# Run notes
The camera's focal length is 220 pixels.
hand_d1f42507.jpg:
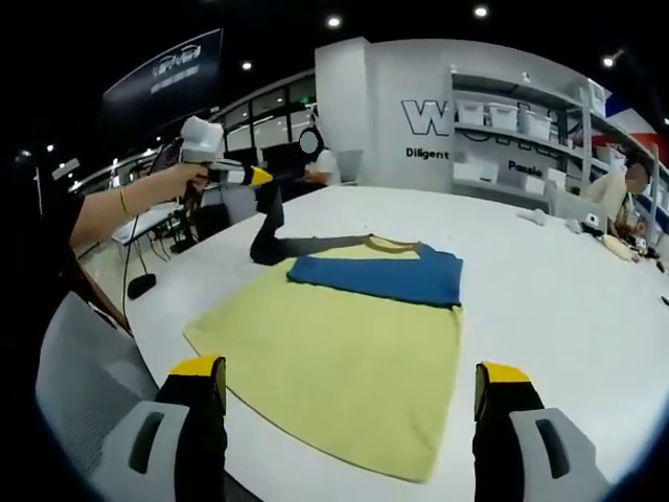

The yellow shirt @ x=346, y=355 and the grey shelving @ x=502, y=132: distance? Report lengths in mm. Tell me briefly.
roughly 2157 mm
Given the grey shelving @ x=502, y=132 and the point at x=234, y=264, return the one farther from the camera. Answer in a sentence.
The grey shelving @ x=502, y=132 is more distant.
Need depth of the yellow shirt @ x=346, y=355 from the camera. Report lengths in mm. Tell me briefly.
Roughly 242 mm from the viewpoint.
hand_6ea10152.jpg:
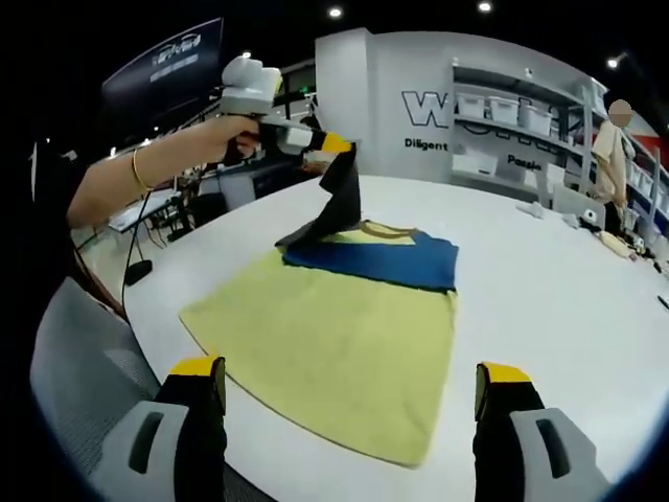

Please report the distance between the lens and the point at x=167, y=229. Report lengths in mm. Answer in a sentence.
It's roughly 2835 mm from the lens.
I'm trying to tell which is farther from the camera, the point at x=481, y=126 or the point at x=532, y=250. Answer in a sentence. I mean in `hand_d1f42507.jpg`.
The point at x=481, y=126 is farther.
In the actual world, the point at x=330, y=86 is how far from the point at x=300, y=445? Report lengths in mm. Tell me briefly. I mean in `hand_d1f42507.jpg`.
Looks like 3050 mm.
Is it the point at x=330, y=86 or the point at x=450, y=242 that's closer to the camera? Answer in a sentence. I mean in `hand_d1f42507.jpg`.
It's the point at x=450, y=242.
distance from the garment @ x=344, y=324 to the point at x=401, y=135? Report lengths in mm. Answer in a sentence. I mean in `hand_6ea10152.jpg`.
That's roughly 2707 mm.
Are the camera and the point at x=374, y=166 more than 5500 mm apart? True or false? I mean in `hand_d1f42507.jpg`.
False
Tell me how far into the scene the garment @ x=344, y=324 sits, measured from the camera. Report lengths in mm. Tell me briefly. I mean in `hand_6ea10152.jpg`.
Close to 262 mm.
